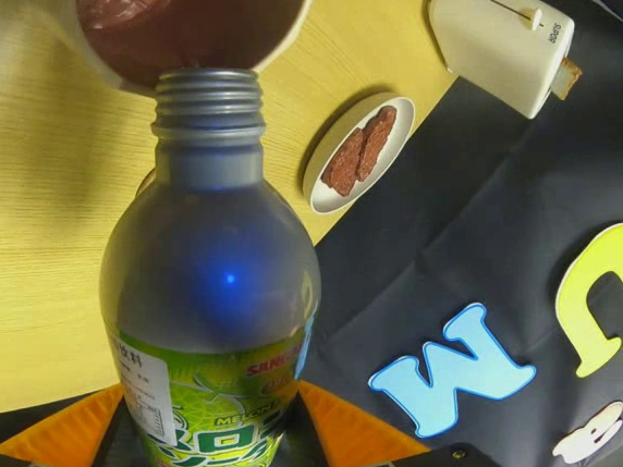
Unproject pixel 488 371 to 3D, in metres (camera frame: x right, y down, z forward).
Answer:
(0.404, 0.322, 0.651)

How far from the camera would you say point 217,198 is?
0.081m

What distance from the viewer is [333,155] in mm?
408

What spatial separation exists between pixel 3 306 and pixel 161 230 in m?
0.331

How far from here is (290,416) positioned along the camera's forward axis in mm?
123

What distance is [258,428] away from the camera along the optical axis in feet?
0.335

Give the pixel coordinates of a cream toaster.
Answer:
(501,40)

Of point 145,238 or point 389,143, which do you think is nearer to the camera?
point 145,238

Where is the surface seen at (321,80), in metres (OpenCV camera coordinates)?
(0.020, -0.179, 0.338)

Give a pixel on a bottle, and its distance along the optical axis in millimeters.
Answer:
(209,274), 75 millimeters

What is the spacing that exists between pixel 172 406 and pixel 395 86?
48.1 cm

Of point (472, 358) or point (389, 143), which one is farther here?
point (472, 358)

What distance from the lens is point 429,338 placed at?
0.707m

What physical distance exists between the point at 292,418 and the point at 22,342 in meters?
0.393

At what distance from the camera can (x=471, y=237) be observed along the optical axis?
0.676m

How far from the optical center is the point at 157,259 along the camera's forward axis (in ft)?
0.244

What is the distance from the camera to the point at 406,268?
0.727 meters

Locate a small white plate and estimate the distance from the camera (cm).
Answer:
(358, 152), 48.1 cm

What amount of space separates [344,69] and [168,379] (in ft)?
1.223

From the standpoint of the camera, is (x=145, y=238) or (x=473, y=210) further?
(x=473, y=210)
